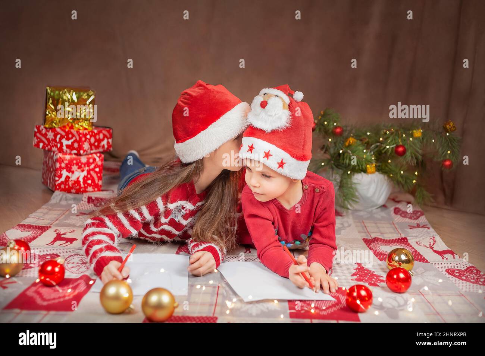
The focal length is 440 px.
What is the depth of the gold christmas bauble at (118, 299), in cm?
109.5
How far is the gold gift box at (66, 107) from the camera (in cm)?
229.7
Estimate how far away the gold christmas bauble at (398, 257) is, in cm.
146.6
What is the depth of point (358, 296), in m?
1.17
